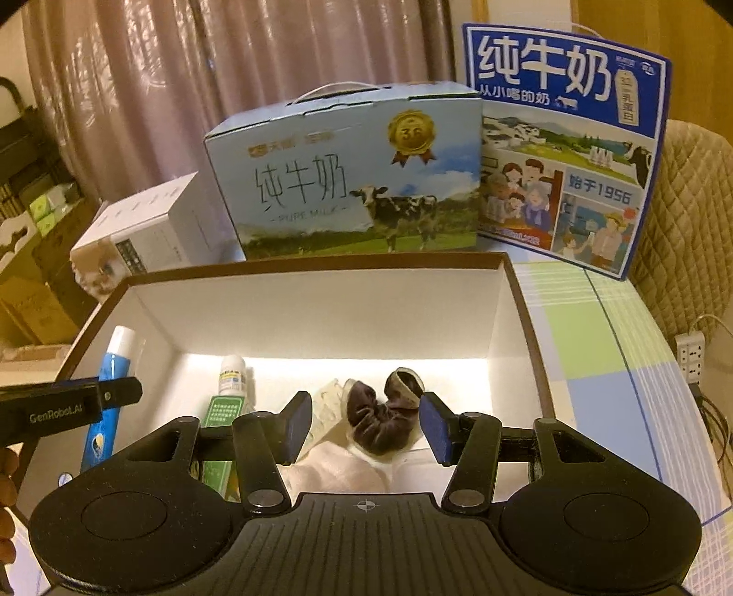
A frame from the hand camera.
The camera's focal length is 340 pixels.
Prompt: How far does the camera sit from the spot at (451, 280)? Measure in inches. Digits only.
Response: 9.5

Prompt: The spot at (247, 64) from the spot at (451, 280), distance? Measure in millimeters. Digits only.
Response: 1248

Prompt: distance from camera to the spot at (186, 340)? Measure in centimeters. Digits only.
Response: 33.5

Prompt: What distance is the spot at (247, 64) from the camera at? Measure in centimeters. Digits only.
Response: 95.1

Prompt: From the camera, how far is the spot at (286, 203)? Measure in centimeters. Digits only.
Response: 34.0

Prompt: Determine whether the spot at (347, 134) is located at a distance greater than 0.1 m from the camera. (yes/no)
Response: yes

